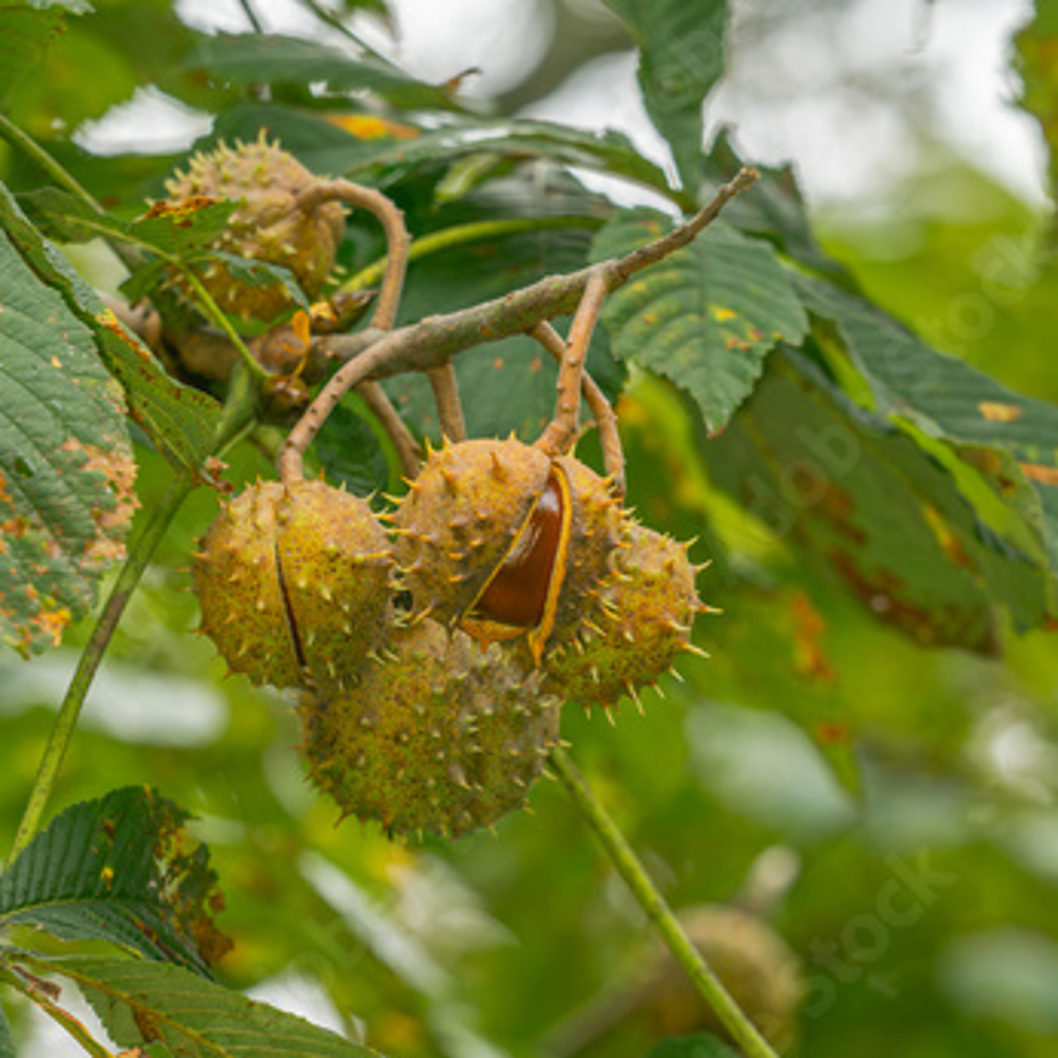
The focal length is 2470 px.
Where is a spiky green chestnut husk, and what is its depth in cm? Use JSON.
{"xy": [432, 735], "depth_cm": 48.4}
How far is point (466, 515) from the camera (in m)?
0.456
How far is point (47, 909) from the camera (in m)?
0.457
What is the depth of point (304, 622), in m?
0.474
